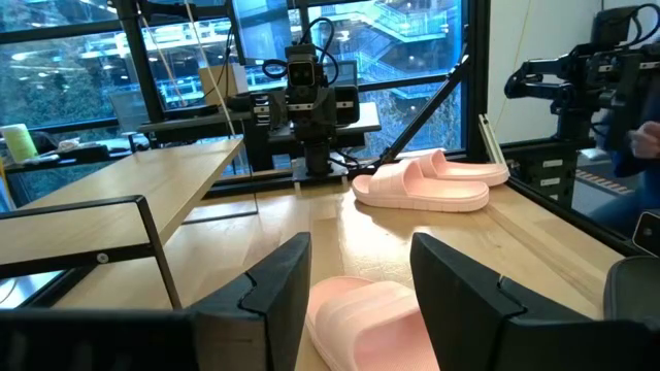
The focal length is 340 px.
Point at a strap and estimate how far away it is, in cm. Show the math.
Pixel: (378, 303)
Opposite edges: (327, 349), (398, 283)
Size in pixels = √((398 - 327)² + (349 - 283)²) = 97 px
Real size ≈ 8.7 cm
Depth = focal length × real size / size in pixels = 340 × 8.7 / 97 = 30.5 cm
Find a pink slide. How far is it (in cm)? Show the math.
Pixel: (397, 189)
Opposite edges: (353, 180), (488, 190)
Size in pixels = √((488 - 353)² + (190 - 180)²) = 135 px
Real size ≈ 24.6 cm
Depth = focal length × real size / size in pixels = 340 × 24.6 / 135 = 62.0 cm
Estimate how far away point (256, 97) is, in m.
0.591
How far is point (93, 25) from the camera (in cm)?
296.5
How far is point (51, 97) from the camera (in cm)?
306.7
